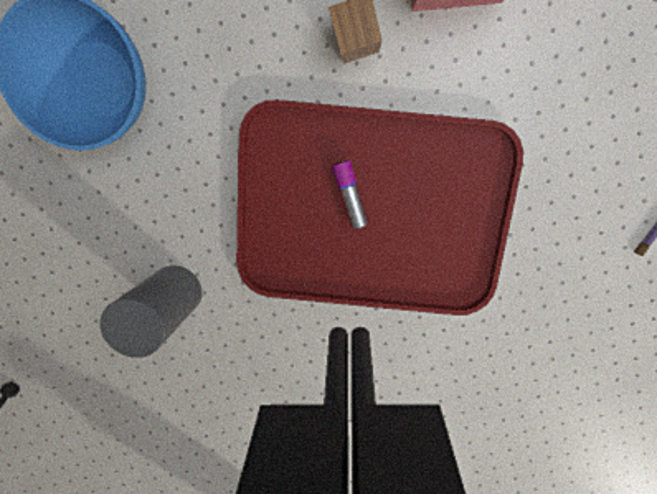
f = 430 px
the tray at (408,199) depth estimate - 0.335m
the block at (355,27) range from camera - 0.271m
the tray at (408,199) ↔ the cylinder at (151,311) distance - 0.203m
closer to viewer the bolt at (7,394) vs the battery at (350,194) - The battery
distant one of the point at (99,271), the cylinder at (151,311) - The point at (99,271)
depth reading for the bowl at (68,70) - 0.328m
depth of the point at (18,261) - 0.375m
